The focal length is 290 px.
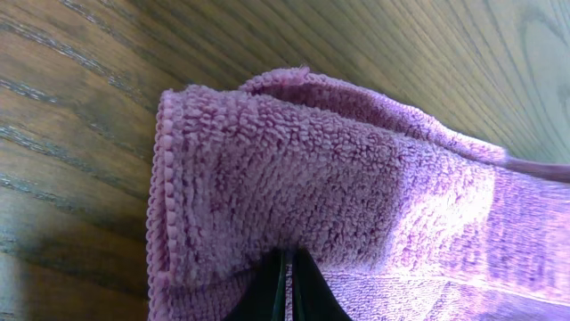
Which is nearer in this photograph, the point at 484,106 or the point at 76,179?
the point at 76,179

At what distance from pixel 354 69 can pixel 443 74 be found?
6.6 cm

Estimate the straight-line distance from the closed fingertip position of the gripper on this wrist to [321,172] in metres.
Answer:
0.032

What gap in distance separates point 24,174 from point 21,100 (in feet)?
0.054

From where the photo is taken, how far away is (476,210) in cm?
14.7

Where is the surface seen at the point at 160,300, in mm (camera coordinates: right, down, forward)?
(-34, 38, 78)

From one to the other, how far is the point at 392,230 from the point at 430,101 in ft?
0.242

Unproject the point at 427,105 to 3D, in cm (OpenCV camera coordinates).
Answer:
(7.1, -2.8, 14.7)

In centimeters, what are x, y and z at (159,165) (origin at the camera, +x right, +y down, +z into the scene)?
(-3.3, 0.1, 7.5)

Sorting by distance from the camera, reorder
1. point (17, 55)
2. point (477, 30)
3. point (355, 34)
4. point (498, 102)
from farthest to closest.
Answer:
point (498, 102)
point (477, 30)
point (355, 34)
point (17, 55)

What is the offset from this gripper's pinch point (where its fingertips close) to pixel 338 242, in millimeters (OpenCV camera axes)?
(20, -5, 9)

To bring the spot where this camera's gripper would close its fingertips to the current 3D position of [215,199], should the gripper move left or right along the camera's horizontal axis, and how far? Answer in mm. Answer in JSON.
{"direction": "left", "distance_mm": 19}

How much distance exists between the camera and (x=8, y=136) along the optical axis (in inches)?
2.47

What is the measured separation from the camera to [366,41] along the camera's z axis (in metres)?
0.121

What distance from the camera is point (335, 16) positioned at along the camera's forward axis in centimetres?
11.0

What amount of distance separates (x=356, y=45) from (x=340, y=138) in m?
0.046

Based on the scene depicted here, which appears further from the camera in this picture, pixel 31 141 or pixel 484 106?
pixel 484 106

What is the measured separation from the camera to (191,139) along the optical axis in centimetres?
7.5

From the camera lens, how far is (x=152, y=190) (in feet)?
0.255

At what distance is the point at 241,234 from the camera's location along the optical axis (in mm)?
87

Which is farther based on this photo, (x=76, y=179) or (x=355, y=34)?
(x=355, y=34)

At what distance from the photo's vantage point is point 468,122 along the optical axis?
0.170m

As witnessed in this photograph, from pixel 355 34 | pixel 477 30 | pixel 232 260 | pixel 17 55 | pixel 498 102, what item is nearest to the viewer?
pixel 17 55

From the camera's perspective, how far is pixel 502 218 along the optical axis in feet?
0.527

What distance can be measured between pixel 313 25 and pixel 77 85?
0.254 ft

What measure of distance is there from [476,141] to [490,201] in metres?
0.034

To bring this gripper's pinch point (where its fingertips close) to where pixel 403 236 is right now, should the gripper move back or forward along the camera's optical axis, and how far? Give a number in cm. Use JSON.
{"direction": "forward", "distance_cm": 2.6}
